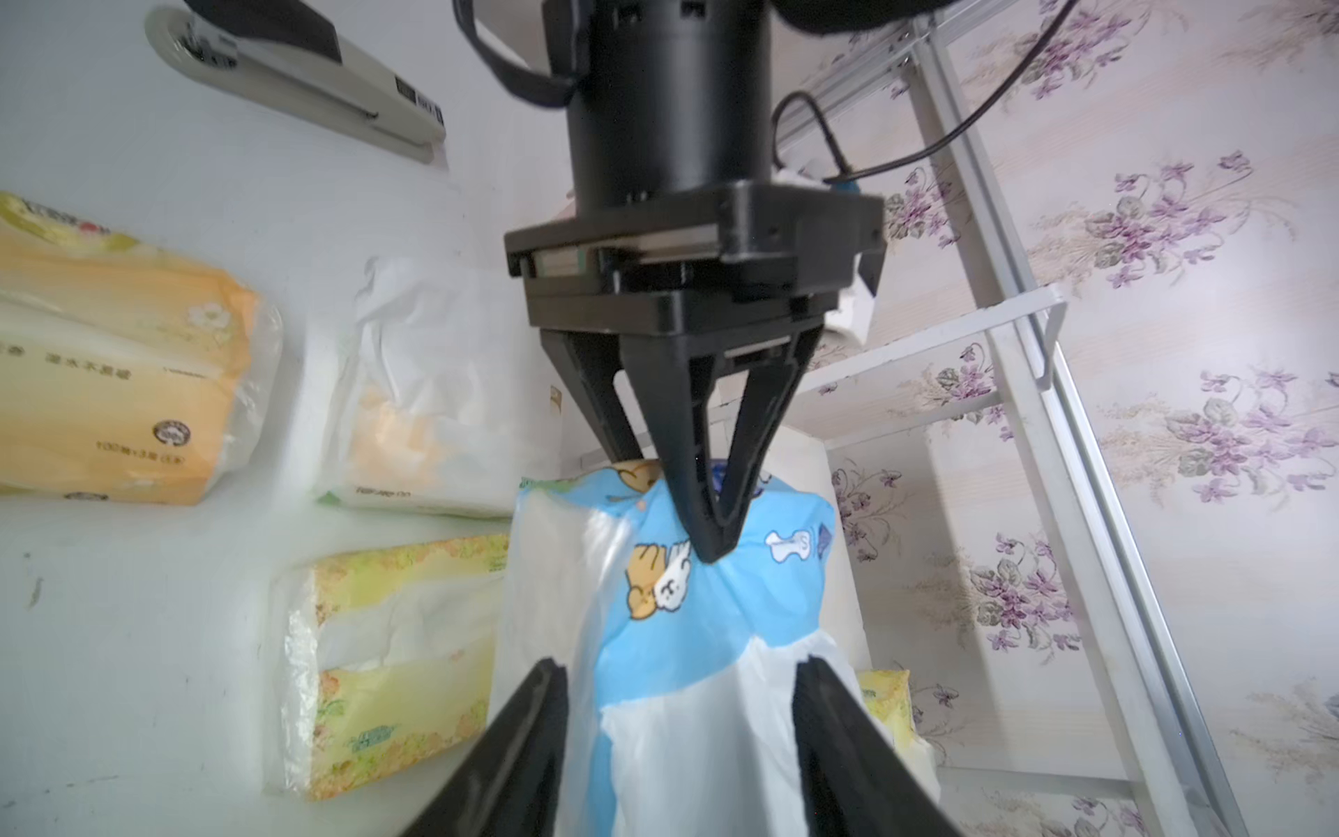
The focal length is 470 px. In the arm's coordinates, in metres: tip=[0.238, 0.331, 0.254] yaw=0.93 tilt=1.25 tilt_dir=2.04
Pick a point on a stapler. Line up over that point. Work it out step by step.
Stapler: pixel (262, 50)
Spot straight below the gripper: (292, 699)
Error right in the image ≈ -0.128 m
Error up in the image ≈ 0.297 m
Image right, in the arm's axes = (cos(yaw), sin(yaw)) = (cos(0.93), sin(0.93)) = (0.598, 0.802)
Image up, in the arm's axes = (-sin(yaw), cos(yaw)) = (-0.802, 0.598)
Move = error right × image right + error up × image up = -0.128 × (0.598, 0.802) + 0.297 × (-0.802, 0.598) = (-0.315, 0.075) m
New position = tip + move = (0.238, 0.331) + (-0.315, 0.075) = (-0.077, 0.406) m
Distance to move = √((-0.315)² + 0.075²) = 0.324 m
Already lined up (within 0.02 m)? 0.324 ≥ 0.02, so no
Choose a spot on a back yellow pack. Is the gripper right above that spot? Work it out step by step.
Back yellow pack: pixel (141, 344)
Spot straight below the gripper: (292, 699)
Error right in the image ≈ -0.098 m
Error up in the image ≈ 0.116 m
Image right, in the arm's axes = (cos(yaw), sin(yaw)) = (cos(0.93), sin(0.93)) = (0.598, 0.802)
Image up, in the arm's axes = (-sin(yaw), cos(yaw)) = (-0.802, 0.598)
Move = error right × image right + error up × image up = -0.098 × (0.598, 0.802) + 0.116 × (-0.802, 0.598) = (-0.152, -0.009) m
New position = tip + move = (0.238, 0.331) + (-0.152, -0.009) = (0.086, 0.322) m
Distance to move = √((-0.152)² + (-0.009)²) = 0.152 m
Lined up (within 0.02 m)? 0.152 ≥ 0.02, so no
